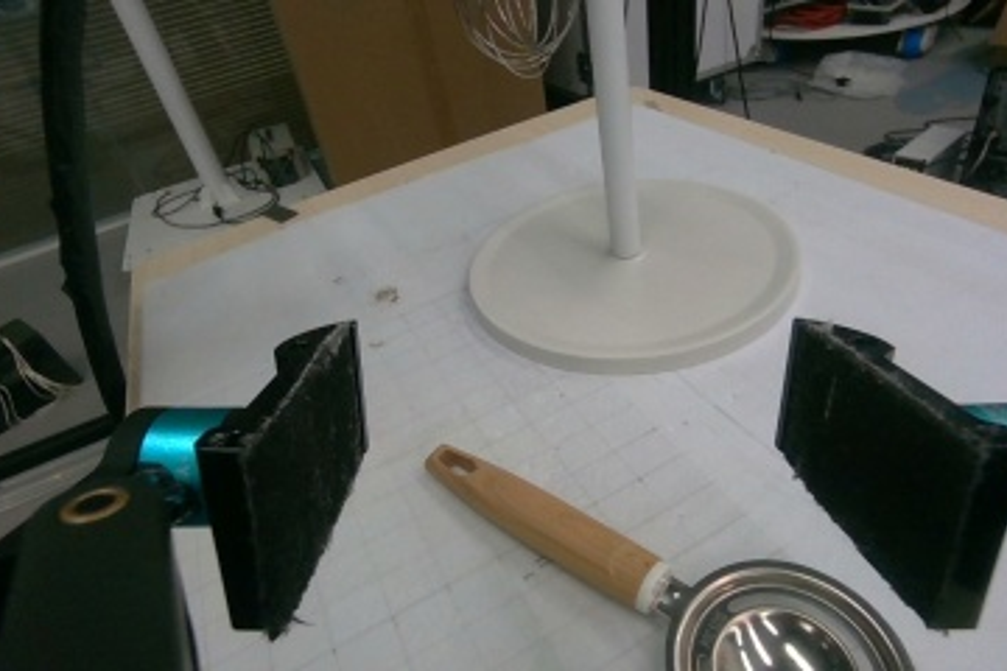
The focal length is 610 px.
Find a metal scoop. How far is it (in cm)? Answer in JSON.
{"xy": [767, 616], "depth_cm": 20.2}
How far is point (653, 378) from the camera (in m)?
0.316
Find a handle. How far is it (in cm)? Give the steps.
Pixel: (602, 557)
Edges: (531, 549), (560, 501)
Span in the image = √((560 − 531)² + (549 − 501)²) = 56 px
True span ≈ 2.2 cm
Distance from the camera = focal length × true span / span in the image = 610 × 2.2 / 56 = 24.0 cm
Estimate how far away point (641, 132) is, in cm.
57.8
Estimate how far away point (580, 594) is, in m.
0.231
